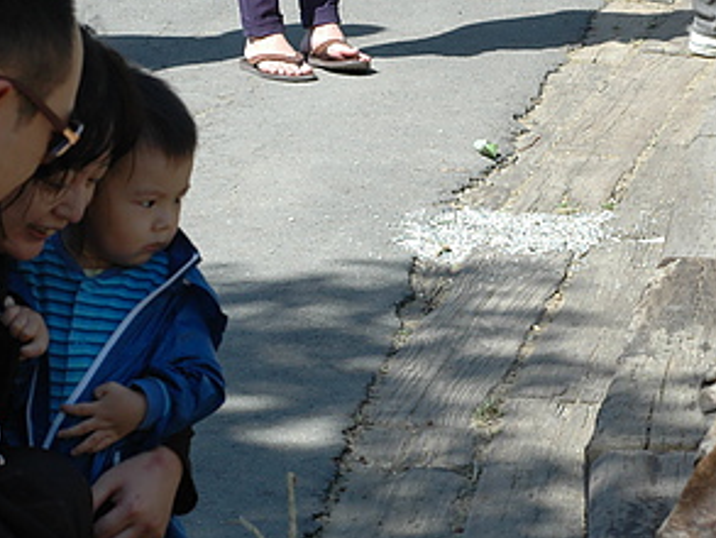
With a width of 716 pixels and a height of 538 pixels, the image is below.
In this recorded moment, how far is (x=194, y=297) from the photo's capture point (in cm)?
297

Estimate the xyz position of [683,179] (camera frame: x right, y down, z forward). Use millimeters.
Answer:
(1054, -289, 5792)

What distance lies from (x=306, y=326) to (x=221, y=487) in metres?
1.07

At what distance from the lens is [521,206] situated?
6.23 m

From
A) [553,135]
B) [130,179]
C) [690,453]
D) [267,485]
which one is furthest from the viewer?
[553,135]

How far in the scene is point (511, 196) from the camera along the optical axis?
6345 mm

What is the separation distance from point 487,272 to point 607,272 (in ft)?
1.23

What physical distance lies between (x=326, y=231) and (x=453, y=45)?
8.60ft

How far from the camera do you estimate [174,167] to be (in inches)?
112

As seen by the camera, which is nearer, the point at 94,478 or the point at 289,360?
the point at 94,478

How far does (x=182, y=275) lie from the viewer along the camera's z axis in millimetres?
2938

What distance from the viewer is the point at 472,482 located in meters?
4.27

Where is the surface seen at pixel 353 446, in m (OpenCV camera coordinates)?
(-0.01, 0.45, 4.54)

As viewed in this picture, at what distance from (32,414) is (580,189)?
3739 millimetres

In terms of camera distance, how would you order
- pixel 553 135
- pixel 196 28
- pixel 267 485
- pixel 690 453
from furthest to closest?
1. pixel 196 28
2. pixel 553 135
3. pixel 267 485
4. pixel 690 453

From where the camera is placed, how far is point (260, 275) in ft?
18.7

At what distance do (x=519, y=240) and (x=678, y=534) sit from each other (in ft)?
9.68

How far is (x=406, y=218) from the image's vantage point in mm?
6177

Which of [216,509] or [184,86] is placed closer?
[216,509]

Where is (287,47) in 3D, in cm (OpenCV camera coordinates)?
(-31, -96, 778)

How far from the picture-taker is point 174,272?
2.95 m

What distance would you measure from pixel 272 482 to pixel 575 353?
1.06 meters

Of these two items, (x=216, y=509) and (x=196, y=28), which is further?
(x=196, y=28)
